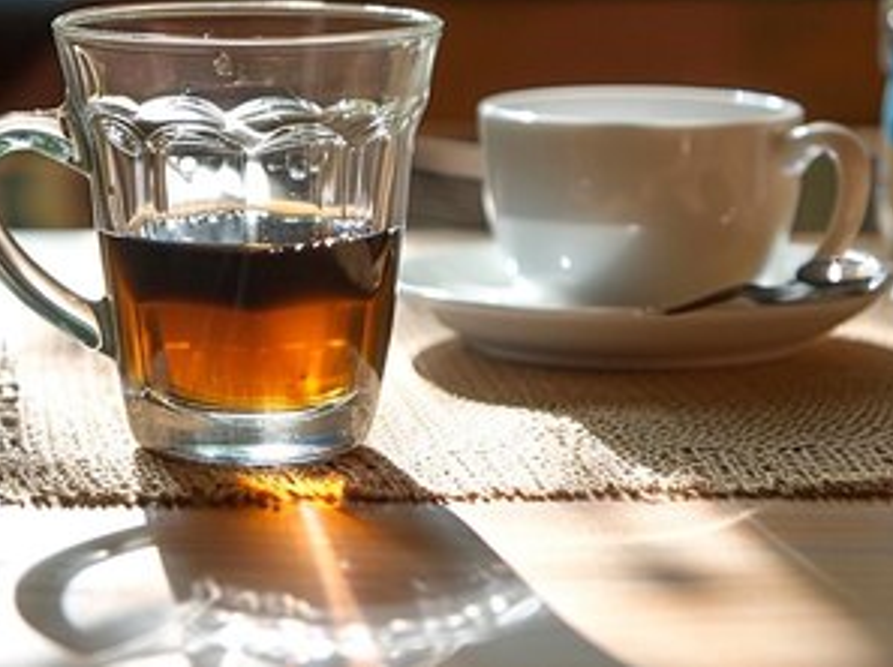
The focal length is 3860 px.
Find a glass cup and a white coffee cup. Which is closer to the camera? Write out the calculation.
Glass cup: at (230, 211), depth ≈ 91.8 cm
White coffee cup: at (656, 190), depth ≈ 102.8 cm
Comparison: 91.8 < 102.8
Answer: glass cup
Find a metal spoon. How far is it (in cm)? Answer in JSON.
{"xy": [801, 286], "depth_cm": 102.4}
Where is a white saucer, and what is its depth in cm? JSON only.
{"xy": [599, 331], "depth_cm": 99.7}
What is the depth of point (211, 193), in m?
0.920
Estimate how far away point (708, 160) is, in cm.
102.8
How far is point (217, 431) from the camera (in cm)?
90.4
